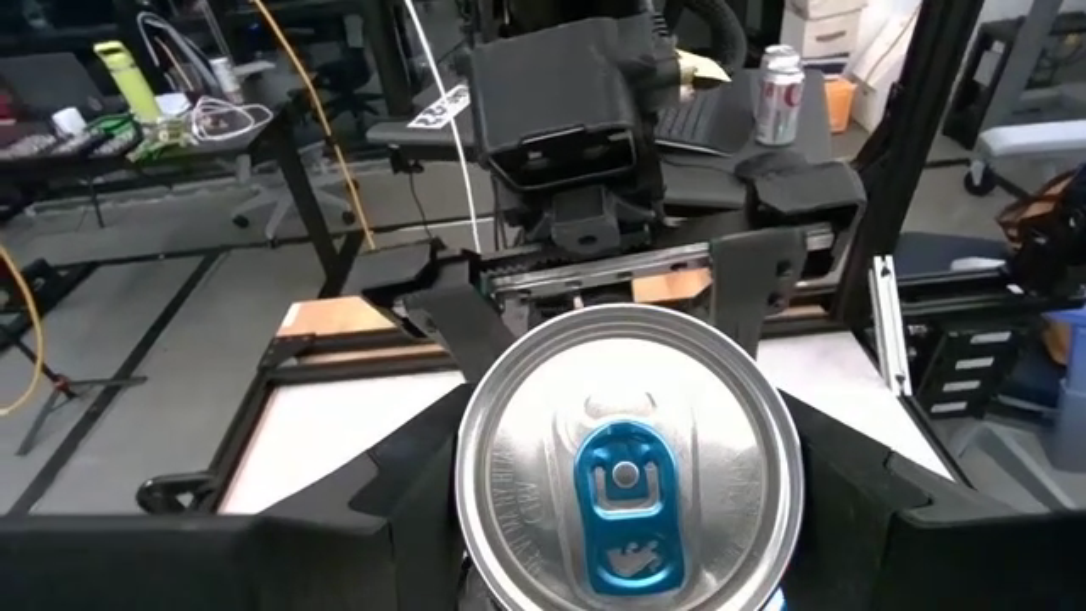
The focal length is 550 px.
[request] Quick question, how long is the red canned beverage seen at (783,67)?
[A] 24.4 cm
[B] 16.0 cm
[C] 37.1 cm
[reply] B
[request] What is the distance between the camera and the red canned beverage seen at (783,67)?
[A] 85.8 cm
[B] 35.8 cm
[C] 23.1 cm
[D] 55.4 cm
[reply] A
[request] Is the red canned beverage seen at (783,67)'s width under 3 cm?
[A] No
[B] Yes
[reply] A
